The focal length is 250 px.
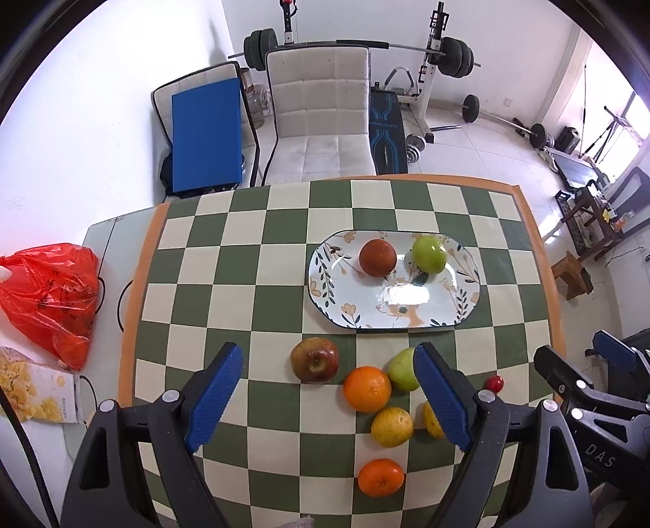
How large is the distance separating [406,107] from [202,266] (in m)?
2.249

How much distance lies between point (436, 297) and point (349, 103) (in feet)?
2.881

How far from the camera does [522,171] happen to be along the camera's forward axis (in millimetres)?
1492

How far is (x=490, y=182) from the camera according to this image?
0.474 metres

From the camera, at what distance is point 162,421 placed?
5.8cm

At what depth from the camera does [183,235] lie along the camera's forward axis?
44.4 centimetres

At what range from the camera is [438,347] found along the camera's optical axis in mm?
348

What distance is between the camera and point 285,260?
413mm

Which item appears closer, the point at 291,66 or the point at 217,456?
the point at 217,456

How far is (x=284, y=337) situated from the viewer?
365mm

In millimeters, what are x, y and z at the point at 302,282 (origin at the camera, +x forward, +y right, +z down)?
(397, -39, 10)

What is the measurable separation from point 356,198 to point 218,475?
0.552 meters

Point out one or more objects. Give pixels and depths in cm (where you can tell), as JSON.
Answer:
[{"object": "red apple", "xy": [313, 360], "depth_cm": 29.8}, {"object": "green apple", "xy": [429, 254], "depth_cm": 34.9}, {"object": "oval floral plate", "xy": [463, 300], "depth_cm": 35.8}, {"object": "red plastic bag", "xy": [53, 293]}, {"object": "blue mat", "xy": [204, 134], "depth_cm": 75.8}, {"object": "snack box", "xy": [36, 392]}]

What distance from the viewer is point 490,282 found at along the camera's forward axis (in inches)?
15.12

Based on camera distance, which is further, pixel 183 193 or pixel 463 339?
pixel 183 193

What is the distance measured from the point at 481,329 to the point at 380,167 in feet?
3.935

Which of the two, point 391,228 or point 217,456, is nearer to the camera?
point 217,456

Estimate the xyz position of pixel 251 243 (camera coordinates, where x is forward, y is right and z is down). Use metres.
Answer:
(0.429, -0.134, -0.059)
